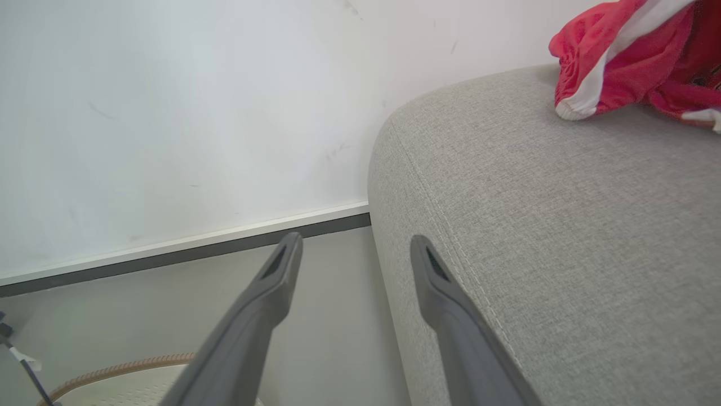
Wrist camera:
Question: Between the point at [562, 225] and point [351, 263], which is further from where the shot was taken?
Answer: Point [351, 263].

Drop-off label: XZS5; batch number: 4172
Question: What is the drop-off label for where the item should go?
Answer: The drop-off label is XZS5.

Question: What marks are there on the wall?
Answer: Faint scuffs and smudges

Question: What distance separates point [105, 101] from the point at [562, 225], in metres?
Answer: ~0.62 meters.

Question: Point [223, 31] — depth, in metres?
Answer: ~0.39 meters.

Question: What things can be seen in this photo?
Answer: Upholstered furniture, cloth, wall, floor, rounded rimmed object, gripper fingers

Question: how far point [567, 358] from point [223, 31]
Answer in metres.
Answer: ~0.52 meters.

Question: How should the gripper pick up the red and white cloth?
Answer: Pinch a loose fold of the cloth gently and lift it slowly so it doesn't snag.

